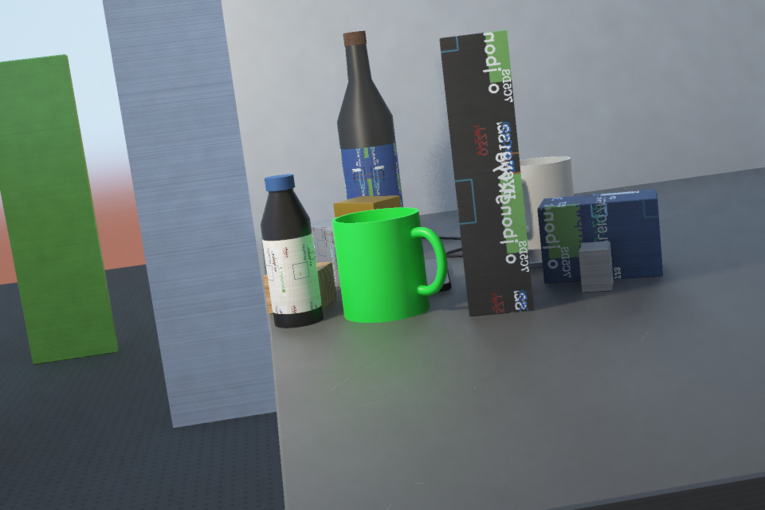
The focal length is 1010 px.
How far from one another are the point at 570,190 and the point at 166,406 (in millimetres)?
1985

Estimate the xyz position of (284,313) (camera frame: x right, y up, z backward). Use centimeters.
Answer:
(-10.0, -6.0, -104.0)

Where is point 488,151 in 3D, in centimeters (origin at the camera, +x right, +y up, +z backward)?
(10.1, 9.8, -96.5)

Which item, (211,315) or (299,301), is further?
(211,315)

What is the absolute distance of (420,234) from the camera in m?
1.01

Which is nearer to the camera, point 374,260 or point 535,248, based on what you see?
point 374,260

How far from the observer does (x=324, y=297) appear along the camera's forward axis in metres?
1.11

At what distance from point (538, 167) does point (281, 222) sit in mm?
399

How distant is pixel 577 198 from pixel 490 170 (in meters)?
0.19

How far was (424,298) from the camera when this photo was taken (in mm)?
1039

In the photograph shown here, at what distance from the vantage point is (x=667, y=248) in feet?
3.95

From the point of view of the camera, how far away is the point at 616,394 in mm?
728

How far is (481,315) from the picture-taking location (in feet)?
3.27

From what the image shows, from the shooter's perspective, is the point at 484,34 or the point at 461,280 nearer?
the point at 484,34

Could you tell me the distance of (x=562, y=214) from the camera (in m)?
1.08

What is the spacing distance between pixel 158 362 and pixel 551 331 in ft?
9.09

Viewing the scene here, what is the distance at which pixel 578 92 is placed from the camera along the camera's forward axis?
1717 mm
